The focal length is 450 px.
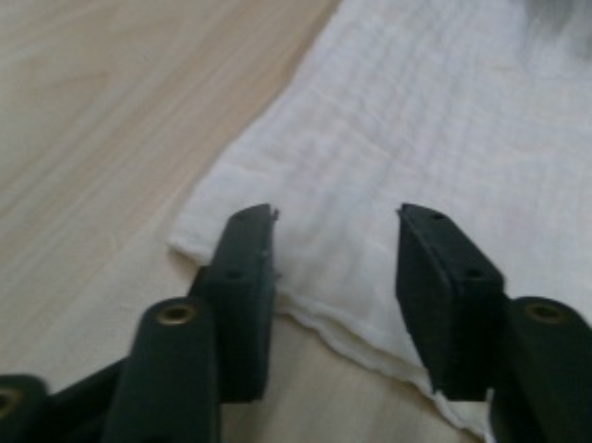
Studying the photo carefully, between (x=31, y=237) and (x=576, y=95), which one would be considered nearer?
(x=31, y=237)

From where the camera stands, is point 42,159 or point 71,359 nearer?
point 71,359

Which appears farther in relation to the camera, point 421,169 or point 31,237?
point 421,169

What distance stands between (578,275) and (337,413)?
9.4cm

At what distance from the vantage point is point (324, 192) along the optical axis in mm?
140

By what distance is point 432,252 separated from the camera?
0.262 ft

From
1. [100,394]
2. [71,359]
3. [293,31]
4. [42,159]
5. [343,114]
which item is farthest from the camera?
[293,31]

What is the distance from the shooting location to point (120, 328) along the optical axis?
11.5 centimetres

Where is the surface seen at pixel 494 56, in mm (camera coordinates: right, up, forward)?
(89, 74, 199)

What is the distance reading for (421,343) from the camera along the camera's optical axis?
83 mm

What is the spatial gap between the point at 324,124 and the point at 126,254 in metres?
0.076

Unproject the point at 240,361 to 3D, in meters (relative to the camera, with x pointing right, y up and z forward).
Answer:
(-0.009, -0.022, 0.072)

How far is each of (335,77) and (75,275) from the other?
10.8 cm

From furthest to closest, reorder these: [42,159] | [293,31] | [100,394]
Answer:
1. [293,31]
2. [42,159]
3. [100,394]

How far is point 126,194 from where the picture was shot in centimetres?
13.4

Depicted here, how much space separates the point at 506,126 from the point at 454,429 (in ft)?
0.385

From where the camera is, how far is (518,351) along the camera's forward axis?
0.208 ft

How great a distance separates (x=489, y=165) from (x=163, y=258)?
0.119m

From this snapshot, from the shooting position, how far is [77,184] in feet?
0.435

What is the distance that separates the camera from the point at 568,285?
0.477 feet

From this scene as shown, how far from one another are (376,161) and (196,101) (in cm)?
6.6

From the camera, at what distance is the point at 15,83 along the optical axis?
145 millimetres

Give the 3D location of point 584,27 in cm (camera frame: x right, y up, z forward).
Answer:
(14.6, 9.8, 22.4)
